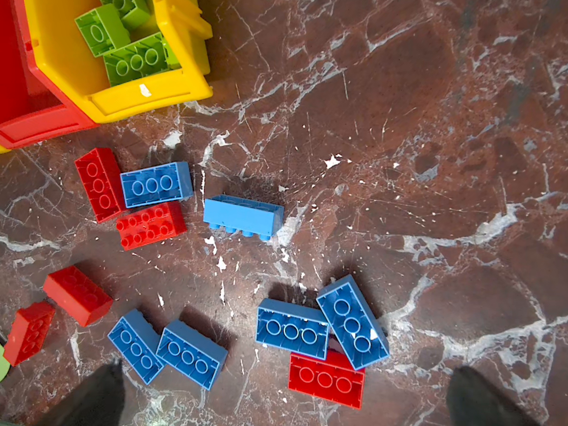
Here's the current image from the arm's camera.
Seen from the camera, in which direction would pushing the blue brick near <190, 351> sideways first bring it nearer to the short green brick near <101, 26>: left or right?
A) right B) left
B) left
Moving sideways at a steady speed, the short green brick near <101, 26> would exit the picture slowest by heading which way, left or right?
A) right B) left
A) right
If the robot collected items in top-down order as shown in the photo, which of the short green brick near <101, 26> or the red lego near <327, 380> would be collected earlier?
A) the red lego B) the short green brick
B) the short green brick
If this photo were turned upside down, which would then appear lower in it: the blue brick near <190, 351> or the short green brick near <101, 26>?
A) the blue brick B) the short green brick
B) the short green brick
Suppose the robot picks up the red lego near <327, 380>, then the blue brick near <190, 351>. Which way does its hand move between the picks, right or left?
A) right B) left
B) left
